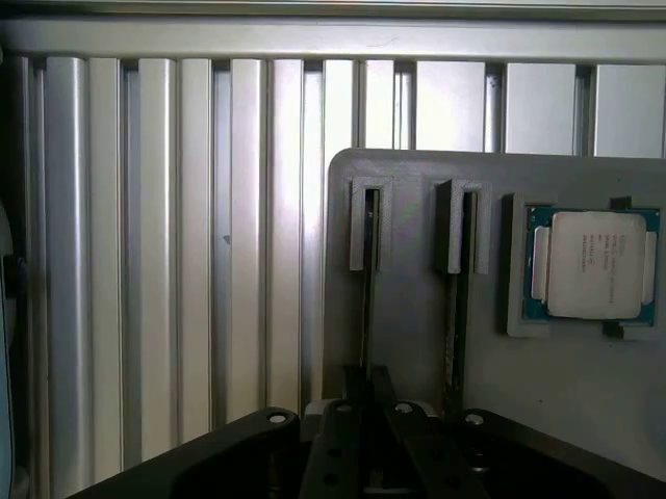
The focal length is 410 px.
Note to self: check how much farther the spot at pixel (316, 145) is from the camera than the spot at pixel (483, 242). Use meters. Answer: approximately 0.033 m
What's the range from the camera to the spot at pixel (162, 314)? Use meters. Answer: approximately 0.181 m
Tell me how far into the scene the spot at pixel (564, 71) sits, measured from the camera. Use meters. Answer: approximately 0.178 m
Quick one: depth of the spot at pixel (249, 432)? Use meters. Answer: approximately 0.093 m
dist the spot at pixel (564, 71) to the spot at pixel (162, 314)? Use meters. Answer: approximately 0.207 m
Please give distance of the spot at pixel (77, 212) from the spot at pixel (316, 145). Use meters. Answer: approximately 0.110 m
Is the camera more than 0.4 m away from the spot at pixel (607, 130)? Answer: no
